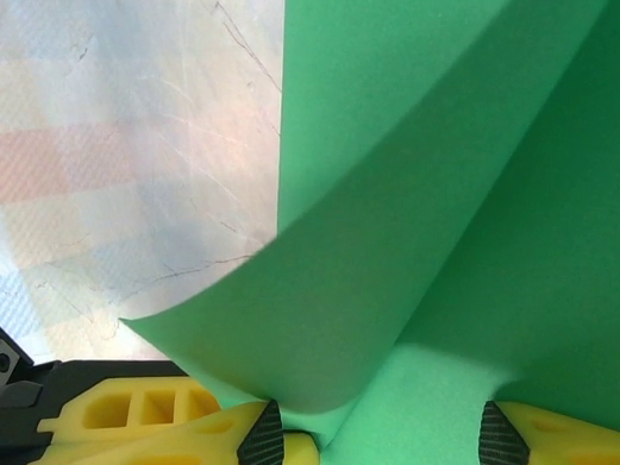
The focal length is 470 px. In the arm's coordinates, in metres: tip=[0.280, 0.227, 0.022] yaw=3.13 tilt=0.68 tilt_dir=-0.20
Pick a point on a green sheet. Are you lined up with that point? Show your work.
Green sheet: pixel (596, 295)
Spot straight below the gripper: (421, 391)
Error right in the image ≈ 0.033 m
Error up in the image ≈ 0.032 m
Image right, in the arm's axes = (cos(yaw), sin(yaw)) = (cos(3.13), sin(3.13)) = (-1.000, 0.012)
Image up, in the arm's axes = (-sin(yaw), cos(yaw)) = (-0.012, -1.000)
Move = error right * image right + error up * image up = 0.033 * (-1.000, 0.012) + 0.032 * (-0.012, -1.000) = (-0.033, -0.032) m
Target = tip + move = (0.280, 0.227) + (-0.033, -0.032) = (0.247, 0.195) m
Distance to move = sqrt((-0.033)^2 + (-0.032)^2) = 0.046 m
Lined up (within 0.02 m)? 0.046 >= 0.02, so no
